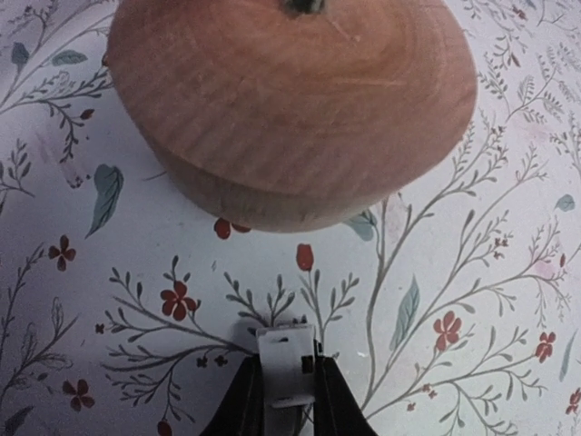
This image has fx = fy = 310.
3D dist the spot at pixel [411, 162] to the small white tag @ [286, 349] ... 6.4 cm
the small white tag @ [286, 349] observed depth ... 8.7 cm
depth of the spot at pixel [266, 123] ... 6.2 cm
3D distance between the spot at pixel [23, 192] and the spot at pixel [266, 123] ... 11.2 cm
